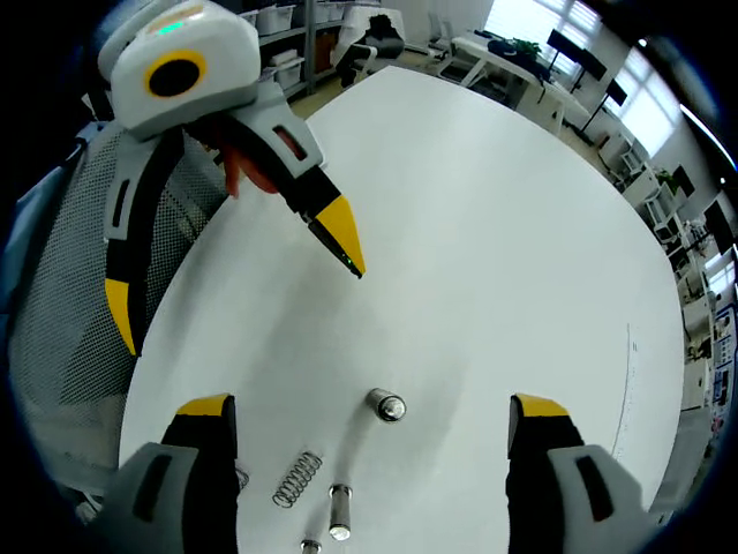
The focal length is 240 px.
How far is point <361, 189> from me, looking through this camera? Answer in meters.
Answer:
Estimated at 0.236 meters.
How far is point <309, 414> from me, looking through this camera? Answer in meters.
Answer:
Estimated at 0.156 meters.
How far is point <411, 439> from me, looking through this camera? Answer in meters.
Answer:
Estimated at 0.157 meters.
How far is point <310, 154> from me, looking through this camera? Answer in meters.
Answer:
Estimated at 0.122 meters.
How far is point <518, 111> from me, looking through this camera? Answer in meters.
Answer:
Estimated at 1.665 meters.
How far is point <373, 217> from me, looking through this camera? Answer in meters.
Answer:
Estimated at 0.224 meters.
